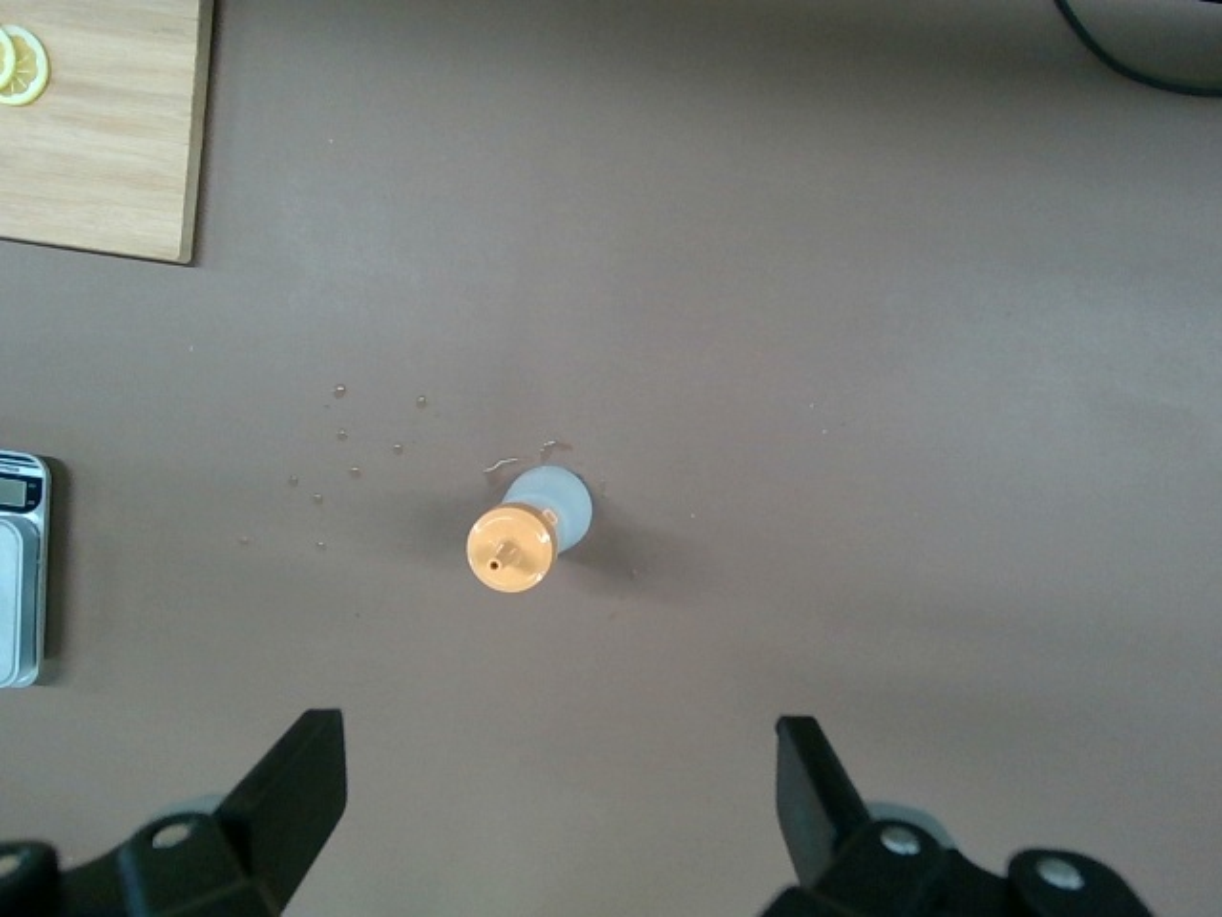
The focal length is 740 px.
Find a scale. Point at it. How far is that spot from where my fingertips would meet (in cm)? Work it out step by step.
Where the fingertips would meet: pixel (567, 730), depth ≈ 16.4 cm
Scale: pixel (23, 472), depth ≈ 61.3 cm
Ahead = object depth - fingertip depth = 61.3 - 16.4 = 44.9 cm
Right of the fingertips ≈ -48.5 cm
Down from the fingertips ≈ -5.0 cm
Straight-line distance = sqrt(ahead^2 + right^2 + down^2) = sqrt(44.9^2 + (-48.5)^2 + (-5.0)^2) = 66.3 cm
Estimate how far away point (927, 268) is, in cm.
57.1
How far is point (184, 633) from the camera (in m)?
0.640
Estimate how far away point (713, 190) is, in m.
0.575
